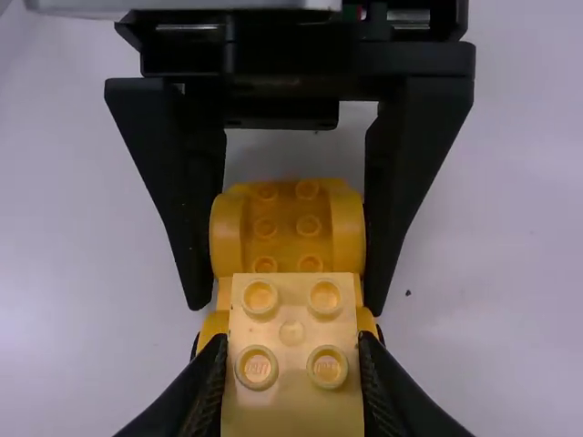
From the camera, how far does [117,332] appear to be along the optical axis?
0.461 feet

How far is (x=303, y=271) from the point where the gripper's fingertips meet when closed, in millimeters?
30

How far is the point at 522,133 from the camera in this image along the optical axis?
6.94 inches

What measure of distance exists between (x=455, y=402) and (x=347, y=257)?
2.53 inches

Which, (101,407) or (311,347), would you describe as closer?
(311,347)

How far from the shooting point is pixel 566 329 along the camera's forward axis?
0.13 m

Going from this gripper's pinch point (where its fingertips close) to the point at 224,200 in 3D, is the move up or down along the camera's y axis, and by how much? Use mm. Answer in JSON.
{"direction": "up", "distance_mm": 42}

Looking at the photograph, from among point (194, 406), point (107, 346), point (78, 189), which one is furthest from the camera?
point (78, 189)

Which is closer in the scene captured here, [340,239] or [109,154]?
[340,239]

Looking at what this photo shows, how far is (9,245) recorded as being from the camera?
16.2 centimetres

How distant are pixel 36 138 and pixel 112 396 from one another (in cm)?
14.5

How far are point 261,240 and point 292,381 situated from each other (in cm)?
5.3

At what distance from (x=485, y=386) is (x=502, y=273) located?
4.5cm

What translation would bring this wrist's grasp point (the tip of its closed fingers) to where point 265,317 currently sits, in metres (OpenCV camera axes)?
(-0.007, -0.012, -0.007)

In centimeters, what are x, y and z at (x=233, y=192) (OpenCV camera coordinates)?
(-2.2, -1.1, 13.1)

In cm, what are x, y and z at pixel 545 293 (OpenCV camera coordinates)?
(9.9, 2.8, 13.9)

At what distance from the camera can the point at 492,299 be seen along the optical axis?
5.46 inches

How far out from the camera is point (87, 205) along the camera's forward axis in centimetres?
17.0

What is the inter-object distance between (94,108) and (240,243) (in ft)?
0.48

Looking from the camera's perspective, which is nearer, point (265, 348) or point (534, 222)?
point (265, 348)

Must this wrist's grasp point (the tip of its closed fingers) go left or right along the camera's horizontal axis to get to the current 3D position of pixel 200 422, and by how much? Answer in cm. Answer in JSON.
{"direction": "left", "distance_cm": 1.8}

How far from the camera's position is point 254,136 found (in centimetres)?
18.5

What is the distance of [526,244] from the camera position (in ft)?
0.49

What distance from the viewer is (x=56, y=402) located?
0.13 metres

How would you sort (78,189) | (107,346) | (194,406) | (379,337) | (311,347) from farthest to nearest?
1. (78,189)
2. (107,346)
3. (379,337)
4. (311,347)
5. (194,406)

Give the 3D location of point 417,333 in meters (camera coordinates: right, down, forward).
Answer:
(0.047, 0.042, 0.134)

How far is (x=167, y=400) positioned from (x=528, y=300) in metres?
0.14
